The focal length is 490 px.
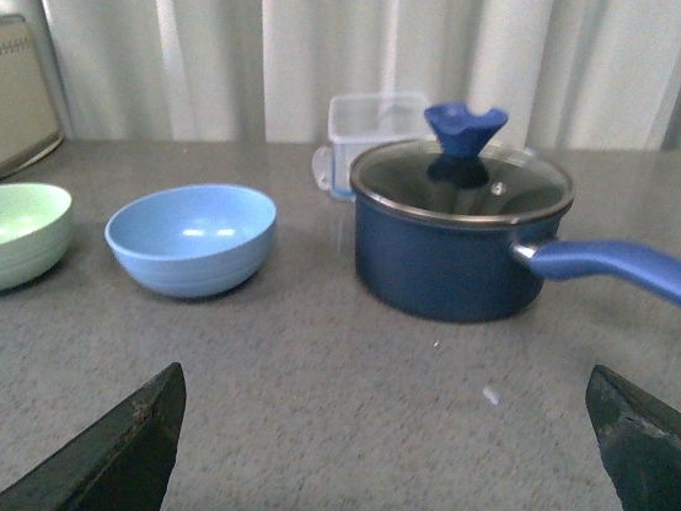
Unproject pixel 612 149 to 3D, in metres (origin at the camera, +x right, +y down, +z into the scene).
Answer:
(0.390, -0.152, 0.703)

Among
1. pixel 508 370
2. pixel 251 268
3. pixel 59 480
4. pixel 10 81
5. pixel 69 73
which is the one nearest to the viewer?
pixel 59 480

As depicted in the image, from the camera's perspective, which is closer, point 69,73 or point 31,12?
point 31,12

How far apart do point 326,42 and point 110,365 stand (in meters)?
0.549

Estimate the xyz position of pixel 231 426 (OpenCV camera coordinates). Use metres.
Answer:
(-0.060, 0.095, 0.267)

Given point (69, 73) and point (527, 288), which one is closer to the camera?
point (527, 288)

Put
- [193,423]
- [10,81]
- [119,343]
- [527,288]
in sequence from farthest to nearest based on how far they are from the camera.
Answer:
[10,81]
[527,288]
[119,343]
[193,423]

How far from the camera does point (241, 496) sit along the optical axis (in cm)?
23.3

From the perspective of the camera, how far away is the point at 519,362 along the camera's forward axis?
0.306 metres

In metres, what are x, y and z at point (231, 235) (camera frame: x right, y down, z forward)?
(-0.100, -0.018, 0.451)

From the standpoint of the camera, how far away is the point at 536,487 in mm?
235

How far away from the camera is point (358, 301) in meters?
0.358

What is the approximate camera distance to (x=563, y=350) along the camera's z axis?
0.316 metres

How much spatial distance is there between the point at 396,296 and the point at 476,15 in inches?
19.82

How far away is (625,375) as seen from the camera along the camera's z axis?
0.299 meters

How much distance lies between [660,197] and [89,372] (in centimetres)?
57.6

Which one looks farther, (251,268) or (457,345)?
(251,268)

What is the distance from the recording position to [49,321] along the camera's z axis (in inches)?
13.56

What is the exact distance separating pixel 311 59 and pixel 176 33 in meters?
0.189

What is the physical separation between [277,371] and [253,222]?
175 mm

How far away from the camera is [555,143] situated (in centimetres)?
75.3

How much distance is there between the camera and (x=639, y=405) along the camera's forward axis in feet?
0.277

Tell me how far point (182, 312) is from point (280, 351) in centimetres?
8.7
